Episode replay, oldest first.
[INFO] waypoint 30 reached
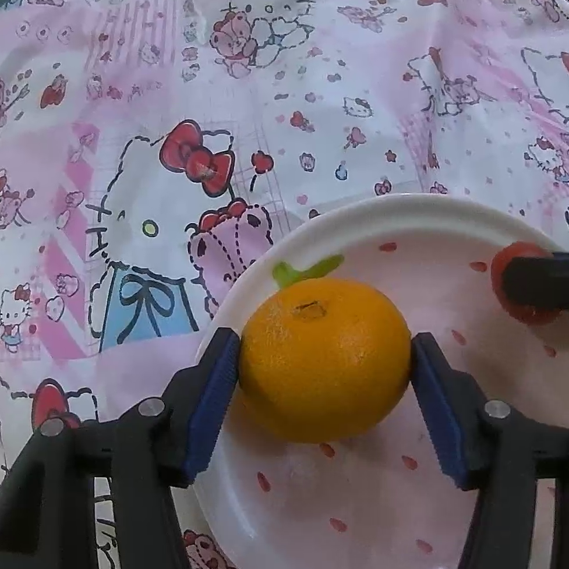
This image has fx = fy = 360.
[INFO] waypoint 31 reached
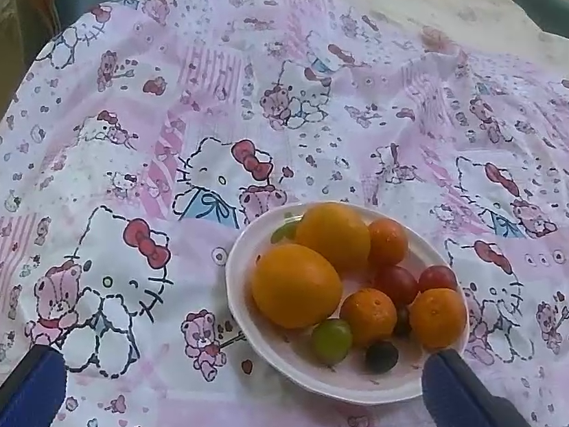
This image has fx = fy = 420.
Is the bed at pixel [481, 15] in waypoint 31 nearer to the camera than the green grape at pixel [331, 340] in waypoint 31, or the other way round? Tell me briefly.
Looks like the green grape.
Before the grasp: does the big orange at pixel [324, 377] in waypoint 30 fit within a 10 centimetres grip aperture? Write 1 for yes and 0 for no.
1
